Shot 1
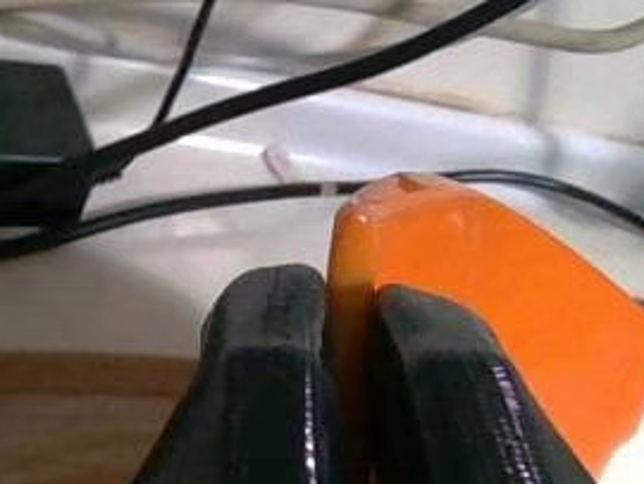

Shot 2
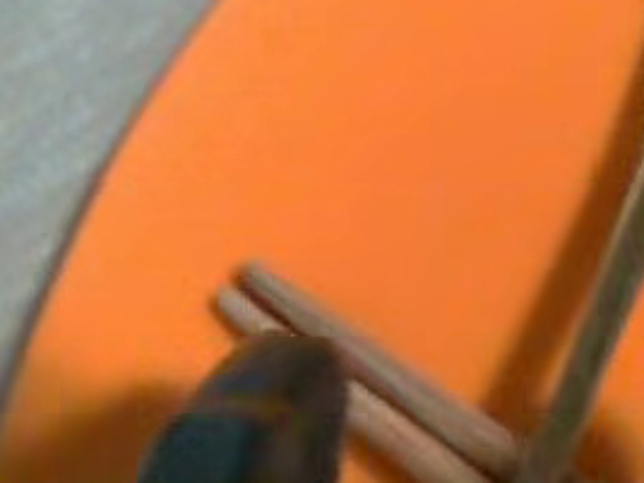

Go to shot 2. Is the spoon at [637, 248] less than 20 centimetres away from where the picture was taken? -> Yes
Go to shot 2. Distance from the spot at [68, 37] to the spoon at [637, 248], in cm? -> 11.9
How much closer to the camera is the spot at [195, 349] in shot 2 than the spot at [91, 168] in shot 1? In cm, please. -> 16.6
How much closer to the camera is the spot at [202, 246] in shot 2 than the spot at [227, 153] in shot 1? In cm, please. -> 23.5
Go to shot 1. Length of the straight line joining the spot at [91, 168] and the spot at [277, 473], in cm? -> 25.9
